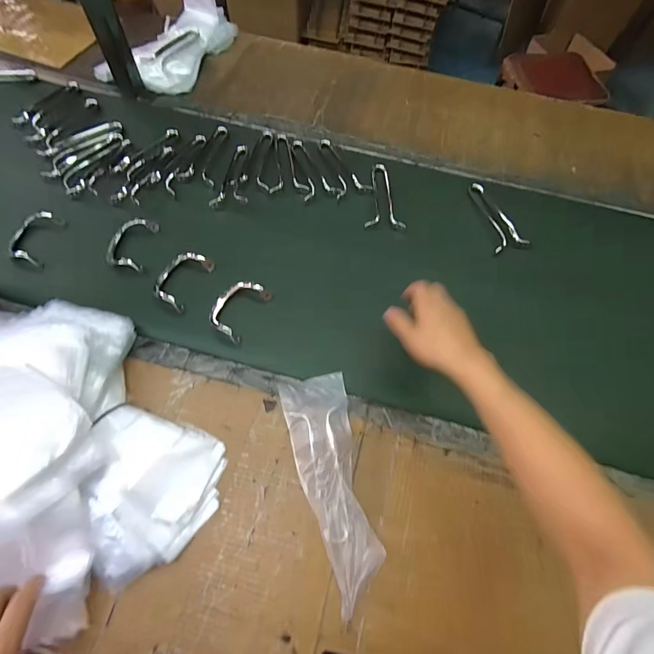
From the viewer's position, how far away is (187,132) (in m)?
0.734

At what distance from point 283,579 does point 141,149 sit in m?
0.764

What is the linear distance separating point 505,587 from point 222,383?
426mm

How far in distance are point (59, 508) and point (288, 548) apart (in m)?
0.250

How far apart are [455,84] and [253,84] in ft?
1.567

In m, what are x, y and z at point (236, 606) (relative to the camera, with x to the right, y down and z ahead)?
(-0.101, 0.311, 0.409)

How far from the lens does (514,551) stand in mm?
434

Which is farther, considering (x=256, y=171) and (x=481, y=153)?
(x=481, y=153)

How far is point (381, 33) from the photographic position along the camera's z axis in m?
2.002

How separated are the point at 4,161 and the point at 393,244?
0.897 m

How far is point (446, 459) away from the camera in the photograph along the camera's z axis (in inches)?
19.10

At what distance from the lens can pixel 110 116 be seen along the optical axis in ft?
2.421

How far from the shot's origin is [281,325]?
26.97 inches

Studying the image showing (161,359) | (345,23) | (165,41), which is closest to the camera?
(161,359)

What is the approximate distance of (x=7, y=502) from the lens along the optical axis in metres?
0.350

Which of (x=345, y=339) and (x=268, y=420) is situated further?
(x=345, y=339)

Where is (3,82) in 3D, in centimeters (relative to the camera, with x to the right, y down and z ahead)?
(-70.7, -53.5, 80.0)

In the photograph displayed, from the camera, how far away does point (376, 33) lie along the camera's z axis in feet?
6.615

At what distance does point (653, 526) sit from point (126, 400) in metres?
0.694

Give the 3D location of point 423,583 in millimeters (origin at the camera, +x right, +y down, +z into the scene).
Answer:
(112, 296, 424)

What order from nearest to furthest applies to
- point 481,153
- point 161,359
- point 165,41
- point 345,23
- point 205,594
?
point 205,594, point 161,359, point 481,153, point 165,41, point 345,23

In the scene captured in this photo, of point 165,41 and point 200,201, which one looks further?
point 165,41

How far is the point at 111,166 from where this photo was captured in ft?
2.227
